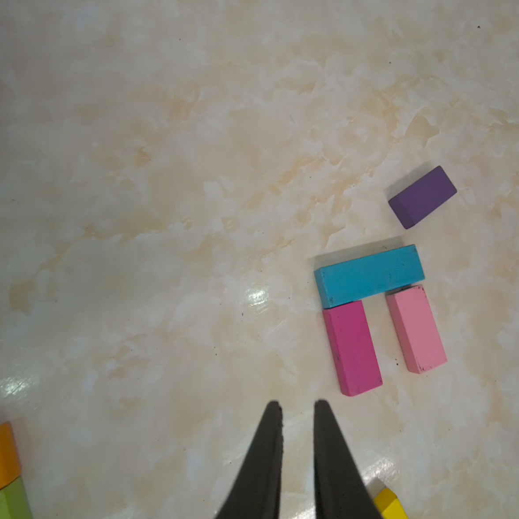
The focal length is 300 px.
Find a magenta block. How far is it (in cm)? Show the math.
Pixel: (352, 348)
Edges: (333, 354), (372, 344)
Size in pixels = sqrt((372 - 333)**2 + (354 - 344)**2) = 40 px
Real size ~ 3.1 cm
Depth = focal length * real size / size in pixels = 300 * 3.1 / 40 = 23.2 cm
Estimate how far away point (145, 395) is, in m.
0.19
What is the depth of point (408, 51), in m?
0.32
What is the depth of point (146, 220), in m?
0.21
